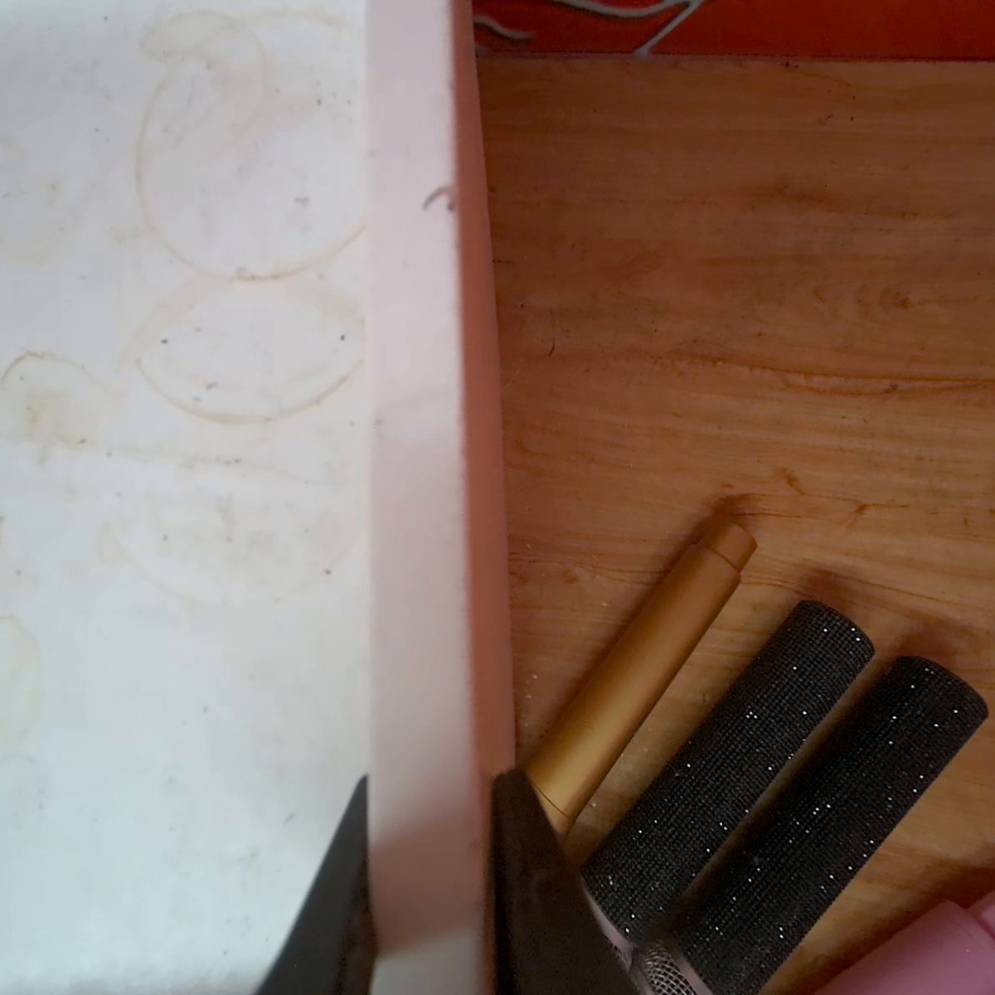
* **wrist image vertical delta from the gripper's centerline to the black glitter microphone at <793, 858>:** down: 20 cm
